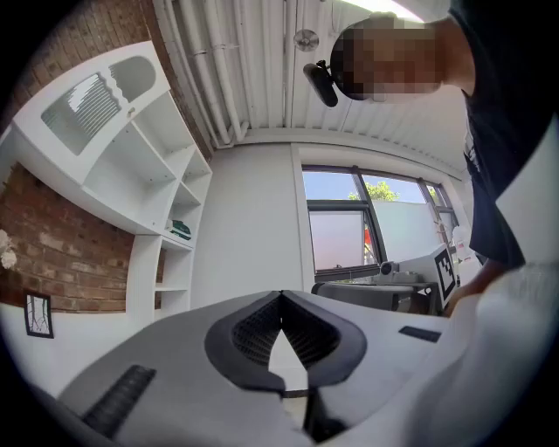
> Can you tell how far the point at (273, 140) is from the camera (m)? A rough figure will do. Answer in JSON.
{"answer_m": 1.73}
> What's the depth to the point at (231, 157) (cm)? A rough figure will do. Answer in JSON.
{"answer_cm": 168}
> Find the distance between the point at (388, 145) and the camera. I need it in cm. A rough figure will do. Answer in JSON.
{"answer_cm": 183}
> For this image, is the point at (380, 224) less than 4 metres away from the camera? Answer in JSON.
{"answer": true}
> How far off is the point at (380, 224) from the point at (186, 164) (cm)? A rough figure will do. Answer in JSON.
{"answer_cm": 231}
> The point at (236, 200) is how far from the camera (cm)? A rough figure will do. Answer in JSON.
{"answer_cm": 137}
